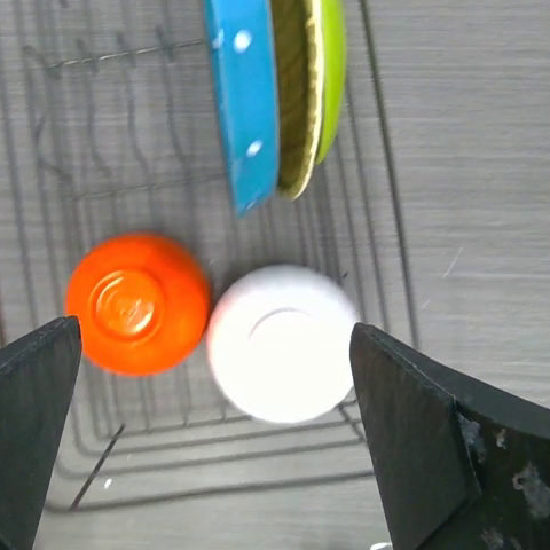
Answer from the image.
1. So to get the blue dotted plate at (244, 119) to the dish rack at (92, 142), are we moving it closer to the camera or farther from the camera?
farther
2. In relation to the orange bowl at (139, 297), is the blue dotted plate at (244, 119) right or left in the image?
right
3. Is the dish rack at (92, 142) located left or right of the gripper in the camera view?
left
4. In the image, going from the blue dotted plate at (244, 119) to the orange bowl at (139, 297), is the direction up or down?
down
5. Assuming the dish rack at (92, 142) stays put, should the orange bowl at (139, 297) be carried down or up in the picture to reach it?
up
